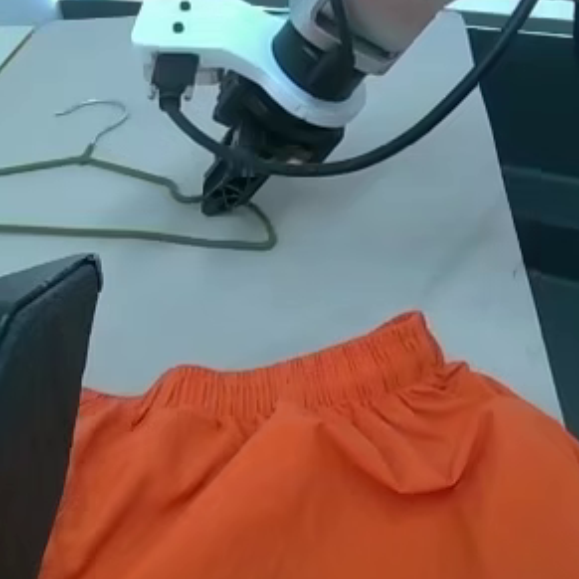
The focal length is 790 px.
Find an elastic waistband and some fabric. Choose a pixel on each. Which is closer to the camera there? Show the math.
Elastic waistband: pixel (398, 355), depth ≈ 30.8 cm
Fabric: pixel (351, 510), depth ≈ 26.1 cm
Depths: 26.1 < 30.8
Answer: fabric
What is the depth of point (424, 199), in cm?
44.1
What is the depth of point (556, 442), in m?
0.259
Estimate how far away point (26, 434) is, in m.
0.076
